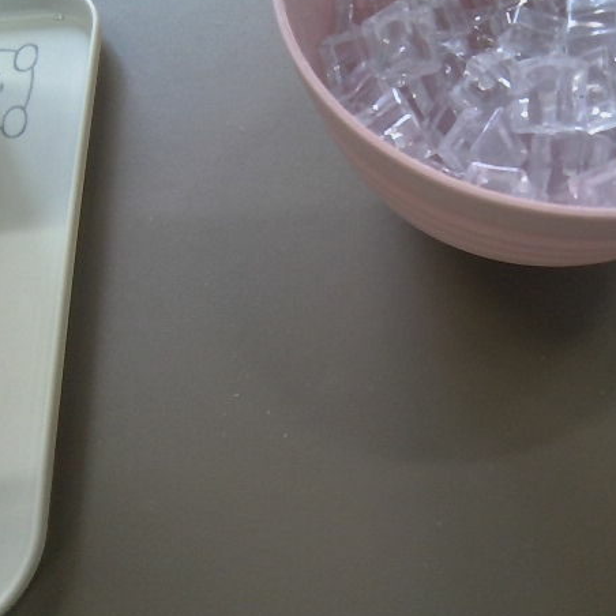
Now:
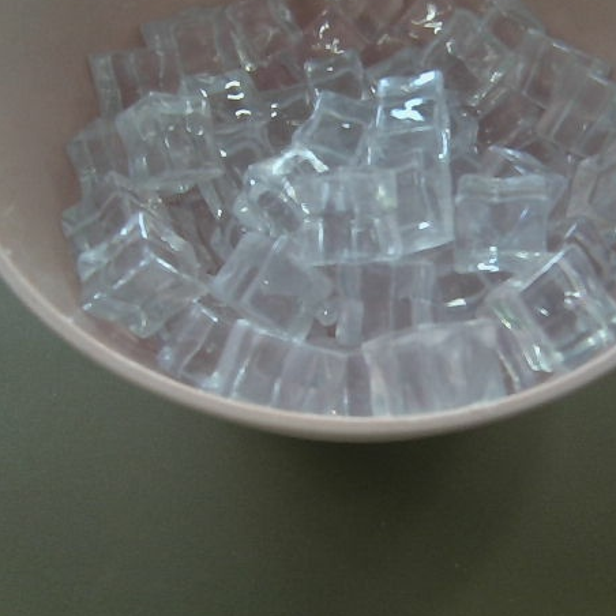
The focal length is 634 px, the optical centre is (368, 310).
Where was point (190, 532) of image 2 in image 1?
[393, 348]
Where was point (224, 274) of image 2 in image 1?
[447, 141]
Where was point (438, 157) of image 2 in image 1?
[615, 58]
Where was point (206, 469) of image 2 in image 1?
[404, 305]
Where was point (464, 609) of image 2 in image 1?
[608, 420]
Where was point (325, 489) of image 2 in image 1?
[497, 326]
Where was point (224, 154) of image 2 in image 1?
[438, 56]
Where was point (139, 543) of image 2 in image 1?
[355, 353]
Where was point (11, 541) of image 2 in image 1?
[261, 345]
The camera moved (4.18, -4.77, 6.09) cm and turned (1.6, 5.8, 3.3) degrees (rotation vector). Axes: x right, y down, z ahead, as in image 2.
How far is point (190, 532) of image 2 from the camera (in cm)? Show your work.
Same point in image 1: (393, 348)
Lens distortion: small
Corrected for the turn = (393, 348) rotated by (-1.6, -5.8, -3.3) degrees = (331, 366)
Parallax in y = 366 − 532 = -166 px
Pixels from centre = 366 − 310 = 56 px
Depth = (focal length × move down − pixels from centre × move ahead) ÷ parallax = (634 × (-4.77) − 56 × 6.09) ÷ (-166) = (-3024.18 − 341.04) ÷ (-166) = -3365.22 ÷ (-166) = 20.3 cm
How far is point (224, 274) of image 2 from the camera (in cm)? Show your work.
Same point in image 1: (447, 141)
Lens distortion: small
Corrected for the turn = (447, 141) rotated by (-1.6, -5.8, -3.3) degrees = (373, 159)
Parallax in x = 373 − 224 = 149 px
Pixels from centre = 373 − 368 = 5 px
Depth = (focal length × move right − pixels from centre × move ahead) ÷ parallax = (634 × 4.18 − 5 × 6.09) ÷ 149 = (2650.12 − 30.45) ÷ 149 = 2619.67 ÷ 149 = 17.6 cm
